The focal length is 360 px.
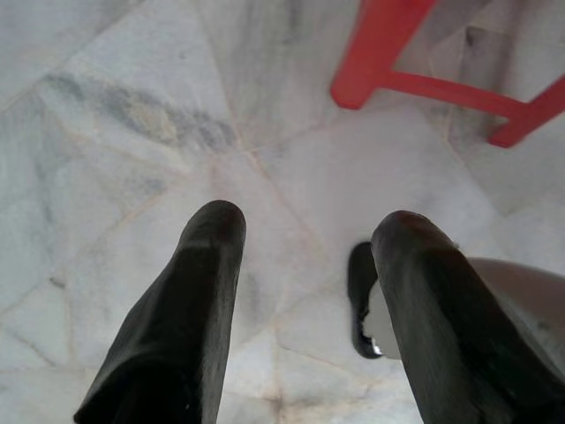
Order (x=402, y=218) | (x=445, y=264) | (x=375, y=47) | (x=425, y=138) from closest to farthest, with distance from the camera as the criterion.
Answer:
(x=445, y=264) → (x=402, y=218) → (x=375, y=47) → (x=425, y=138)

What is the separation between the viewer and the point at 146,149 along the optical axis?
25.68 inches

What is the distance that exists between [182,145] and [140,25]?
24.5cm

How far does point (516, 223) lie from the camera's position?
24.30 inches

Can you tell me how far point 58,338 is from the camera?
2.139 feet

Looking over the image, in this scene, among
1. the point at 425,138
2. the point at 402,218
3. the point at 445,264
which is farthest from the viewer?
the point at 425,138

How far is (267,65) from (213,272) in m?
0.640

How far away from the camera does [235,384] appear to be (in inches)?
24.76

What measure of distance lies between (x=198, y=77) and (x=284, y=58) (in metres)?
0.161

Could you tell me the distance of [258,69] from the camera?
25.44 inches

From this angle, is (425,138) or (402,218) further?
(425,138)

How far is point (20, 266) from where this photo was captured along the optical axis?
0.661 meters

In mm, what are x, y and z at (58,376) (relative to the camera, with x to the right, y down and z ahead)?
(-409, 298, 650)

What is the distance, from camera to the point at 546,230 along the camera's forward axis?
2.016 ft

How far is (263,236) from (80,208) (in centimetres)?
34.2

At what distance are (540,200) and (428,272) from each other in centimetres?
68.8

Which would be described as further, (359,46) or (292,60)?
(292,60)

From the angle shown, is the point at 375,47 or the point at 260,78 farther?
the point at 260,78

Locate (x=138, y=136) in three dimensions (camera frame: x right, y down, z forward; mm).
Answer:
(-266, -141, 654)

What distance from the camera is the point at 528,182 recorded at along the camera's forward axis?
618 millimetres

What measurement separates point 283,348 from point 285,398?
88 mm

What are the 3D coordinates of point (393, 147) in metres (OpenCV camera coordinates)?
(0.193, -0.115, 0.628)

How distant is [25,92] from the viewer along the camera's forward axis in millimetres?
674
